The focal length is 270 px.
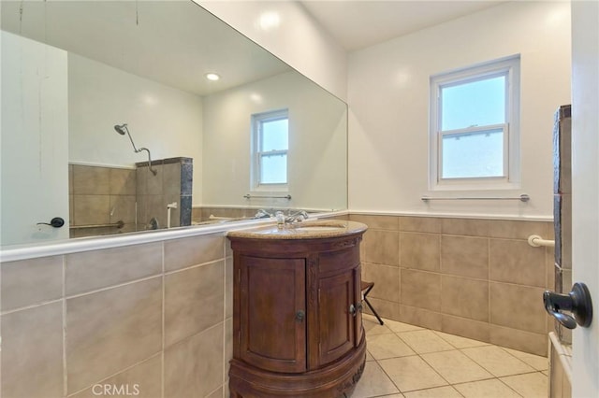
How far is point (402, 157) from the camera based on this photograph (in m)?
2.39

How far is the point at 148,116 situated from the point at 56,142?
50 cm

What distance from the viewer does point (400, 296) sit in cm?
240

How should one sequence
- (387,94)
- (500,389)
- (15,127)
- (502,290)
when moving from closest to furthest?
(15,127) < (500,389) < (502,290) < (387,94)

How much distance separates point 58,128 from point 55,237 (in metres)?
0.59

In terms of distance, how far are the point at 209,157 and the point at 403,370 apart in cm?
192

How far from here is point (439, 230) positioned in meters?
2.23

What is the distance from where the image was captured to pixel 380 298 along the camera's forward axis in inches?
98.3

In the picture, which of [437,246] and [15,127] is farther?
[437,246]

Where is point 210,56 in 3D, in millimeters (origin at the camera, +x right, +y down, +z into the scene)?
(-587, -938, 1748)

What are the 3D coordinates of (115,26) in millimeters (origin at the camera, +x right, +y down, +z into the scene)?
(-986, -926, 1427)

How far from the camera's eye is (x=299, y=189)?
97.9 inches

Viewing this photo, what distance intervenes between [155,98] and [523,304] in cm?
290

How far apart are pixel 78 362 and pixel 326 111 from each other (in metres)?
2.42

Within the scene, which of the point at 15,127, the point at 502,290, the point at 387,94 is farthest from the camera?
the point at 387,94

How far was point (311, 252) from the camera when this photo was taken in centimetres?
131

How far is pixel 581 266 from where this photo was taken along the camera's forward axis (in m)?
0.50

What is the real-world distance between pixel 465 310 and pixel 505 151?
1.29m

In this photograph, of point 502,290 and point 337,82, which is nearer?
point 502,290

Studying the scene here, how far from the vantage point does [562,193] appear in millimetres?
1021

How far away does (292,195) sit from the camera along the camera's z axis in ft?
7.98

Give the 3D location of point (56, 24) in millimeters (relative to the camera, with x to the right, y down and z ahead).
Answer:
(-1161, -835, 1272)

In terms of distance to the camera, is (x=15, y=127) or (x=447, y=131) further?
(x=447, y=131)
